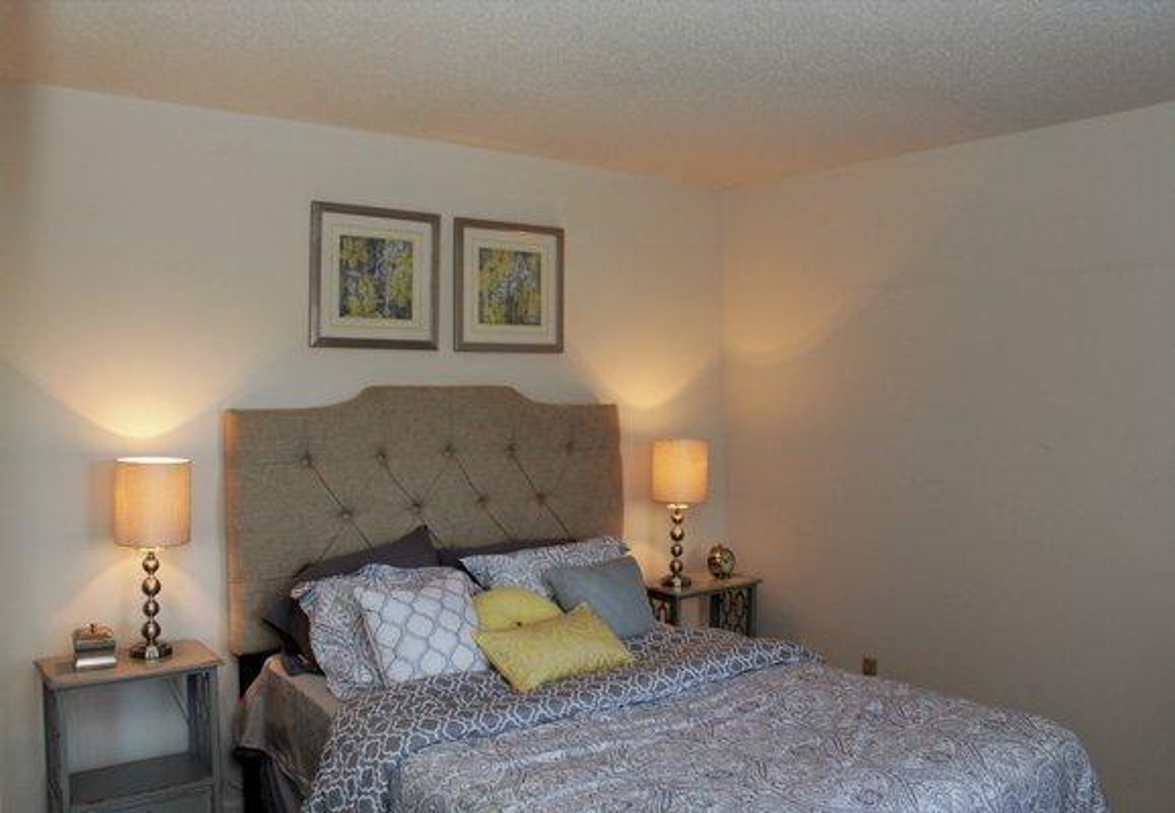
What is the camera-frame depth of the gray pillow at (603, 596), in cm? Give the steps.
Opposite edges: (552, 597), (648, 598)
True size across the view ≈ 32.6 cm
Size in the image = sqrt((648 - 552)^2 + (598 - 597)^2) = 96 px
Focal length ≈ 1050 px
Depth = focal length * true size / size in the image = 1050 * 32.6 / 96 = 356.6 cm
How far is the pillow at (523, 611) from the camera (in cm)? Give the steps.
Opposite edges: (477, 623), (558, 606)
True size across the view ≈ 26.2 cm
Size in the image = sqrt((558 - 477)^2 + (623 - 606)^2) = 83 px
Depth = focal length * true size / size in the image = 1050 * 26.2 / 83 = 331.4 cm
